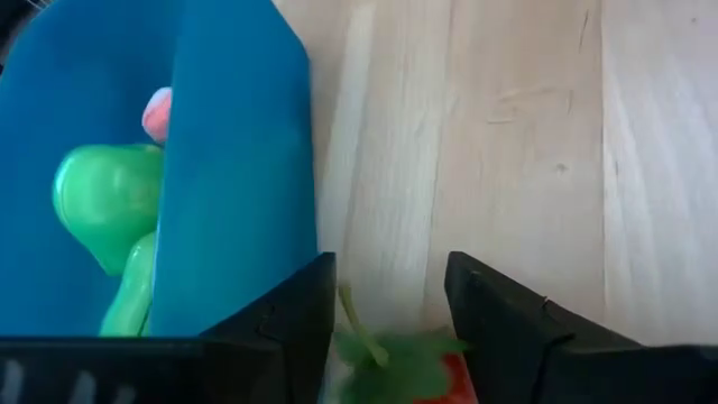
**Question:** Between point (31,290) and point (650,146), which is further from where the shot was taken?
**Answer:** point (31,290)

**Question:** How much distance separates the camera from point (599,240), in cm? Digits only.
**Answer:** 9.4

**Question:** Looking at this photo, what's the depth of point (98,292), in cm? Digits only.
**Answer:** 16.6

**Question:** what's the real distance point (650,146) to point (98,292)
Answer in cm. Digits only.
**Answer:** 21.7

